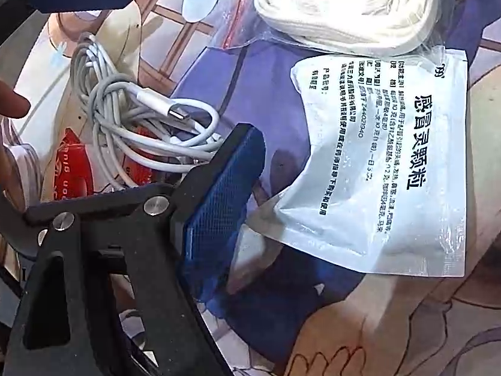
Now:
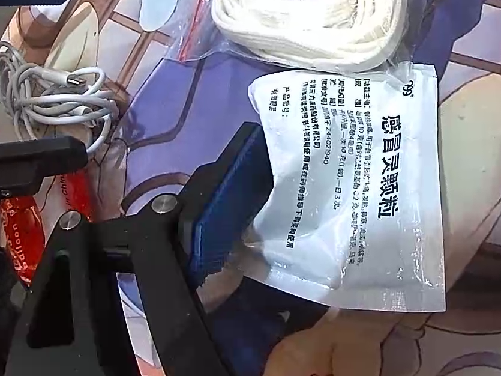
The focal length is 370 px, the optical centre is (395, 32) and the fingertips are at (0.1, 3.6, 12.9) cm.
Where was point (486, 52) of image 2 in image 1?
out of view
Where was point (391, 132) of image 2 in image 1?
[422, 111]
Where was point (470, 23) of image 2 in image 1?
[499, 10]
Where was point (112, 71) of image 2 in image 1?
[155, 60]
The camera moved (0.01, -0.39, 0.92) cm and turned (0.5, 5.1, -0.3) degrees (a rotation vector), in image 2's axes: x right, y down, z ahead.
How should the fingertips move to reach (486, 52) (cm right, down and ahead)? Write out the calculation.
Same point in image 1: out of view, so can't triangulate
Depth by eye ≈ 13.7 cm
Right of the camera = (x - centre x) × depth / focal length = (486 - 395) × 13.7 / 370 = 3.4 cm
Down from the camera = (y - centre y) × depth / focal length = (52 - 32) × 13.7 / 370 = 0.7 cm
From the fingertips = (right, down, depth) - fingertips = (3.4, 0.7, 13.7) - (0.1, 3.6, 12.9) = (3.3, -2.9, 0.8) cm
Is that point where the fingertips would close? no
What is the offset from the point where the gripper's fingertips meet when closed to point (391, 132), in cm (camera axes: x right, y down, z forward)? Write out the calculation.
Same point in image 1: (422, 111)
Lens distortion: small
Corrected for the turn = (422, 111) rotated by (-0.5, -5.1, 0.3) degrees = (389, 114)
Shift in y = 114 - 132 = -18 px
Pixels from centre = 114 - 32 = 82 px
Depth = (focal length × move down - pixels from centre × move ahead) / shift = (370 × (-0.39) - 82 × 0.92) / (-18) = (-144.3 - 75.44) / (-18) = -219.74 / (-18) = 12.2 cm
Right of the camera = (x - centre x) × depth / focal length = (391 - 395) × 12.2 / 370 = -0.1 cm
Down from the camera = (y - centre y) × depth / focal length = (132 - 32) × 12.2 / 370 = 3.3 cm
From the fingertips = (right, down, depth) - fingertips = (-0.1, 3.3, 12.2) - (0.1, 3.6, 12.9) = (-0.2, -0.3, -0.7) cm
Is that point where the fingertips would close? yes
